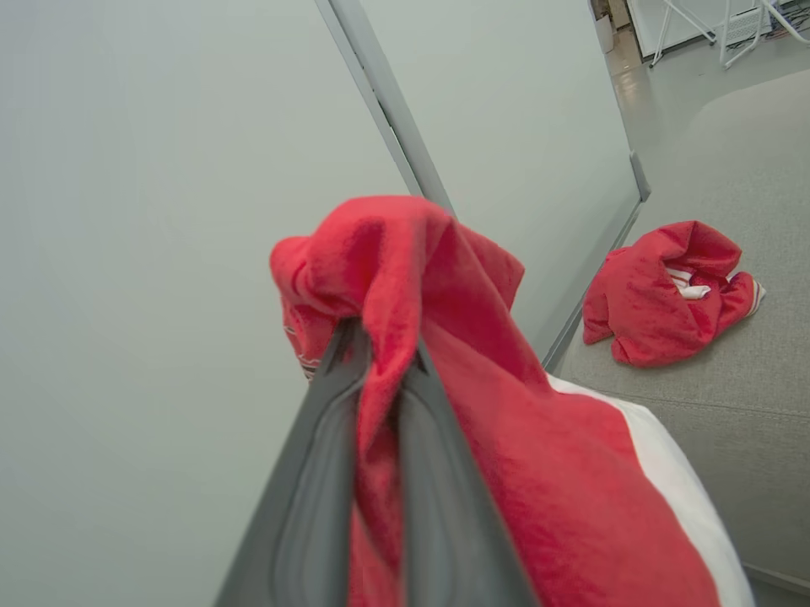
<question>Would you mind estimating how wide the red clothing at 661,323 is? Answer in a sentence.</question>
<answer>The physical width of the red clothing at 661,323 comes out to 0.133 metres.</answer>
